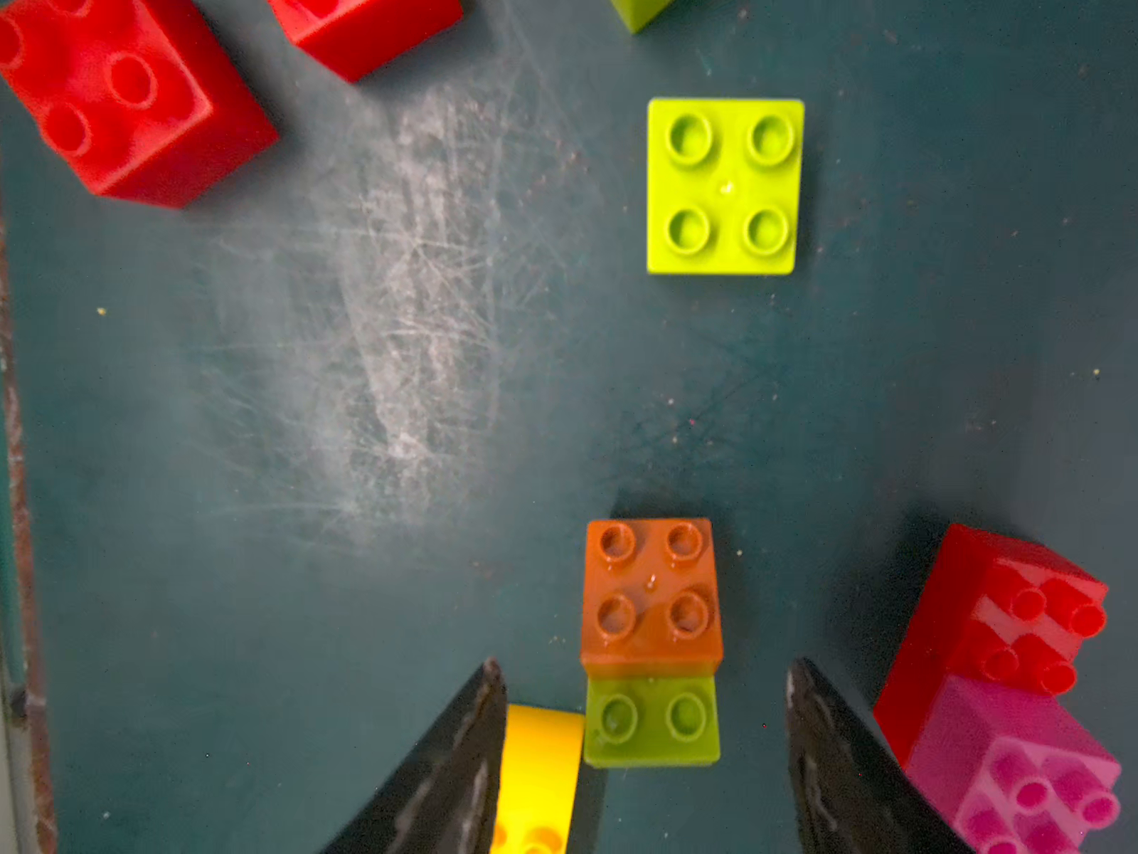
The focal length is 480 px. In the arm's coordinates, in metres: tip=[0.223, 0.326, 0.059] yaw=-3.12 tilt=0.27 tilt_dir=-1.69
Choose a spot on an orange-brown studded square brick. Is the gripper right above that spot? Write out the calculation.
Orange-brown studded square brick: at (651, 592)
Where the gripper would land: (629, 657)
Gap right in the picture ≈ 0.005 m
Gap up in the picture ≈ 0.009 m
Picture right, in the arm's axes = (cos(yaw), sin(yaw)) = (cos(-3.12), sin(-3.12)) = (-1.000, -0.022)
Picture up, in the arm's axes = (-sin(yaw), cos(yaw)) = (0.022, -1.000)
Move = gap right × picture right + gap up × picture up = 0.005 × (-1.000, -0.022) + 0.009 × (0.022, -1.000) = (-0.005, -0.009) m
New position = tip + move = (0.223, 0.326) + (-0.005, -0.009) = (0.218, 0.317) m
Distance to move = √((-0.005)² + (-0.009)²) = 0.010 m
Lined up (within 0.02 m)? 0.010 < 0.02, so yes
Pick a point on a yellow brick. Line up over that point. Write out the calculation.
Yellow brick: at (540, 763)
Where the gripper would land: (629, 657)
Gap right in the picture ≈ -0.025 m
Gap up in the picture ≈ -0.055 m
Picture right, in the arm's axes = (cos(yaw), sin(yaw)) = (cos(-3.12), sin(-3.12)) = (-1.000, -0.022)
Picture up, in the arm's axes = (-sin(yaw), cos(yaw)) = (0.022, -1.000)
Move = gap right × picture right + gap up × picture up = -0.025 × (-1.000, -0.022) + (-0.055) × (0.022, -1.000) = (0.024, 0.056) m
New position = tip + move = (0.223, 0.326) + (0.024, 0.056) = (0.247, 0.382) m
Distance to move = √(0.024² + 0.056²) = 0.061 m
Already lined up (within 0.02 m)? 0.061 ≥ 0.02, so no
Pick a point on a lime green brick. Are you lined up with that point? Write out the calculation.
Lime green brick: at (651, 721)
Where the gripper would land: (629, 657)
Gap right in the picture ≈ 0.006 m
Gap up in the picture ≈ -0.015 m
Picture right, in the arm's axes = (cos(yaw), sin(yaw)) = (cos(-3.12), sin(-3.12)) = (-1.000, -0.022)
Picture up, in the arm's axes = (-sin(yaw), cos(yaw)) = (0.022, -1.000)
Move = gap right × picture right + gap up × picture up = 0.006 × (-1.000, -0.022) + (-0.015) × (0.022, -1.000) = (-0.006, 0.015) m
New position = tip + move = (0.223, 0.326) + (-0.006, 0.015) = (0.217, 0.341) m
Distance to move = √((-0.006)² + 0.015²) = 0.016 m
Lined up (within 0.02 m)? 0.016 < 0.02, so yes
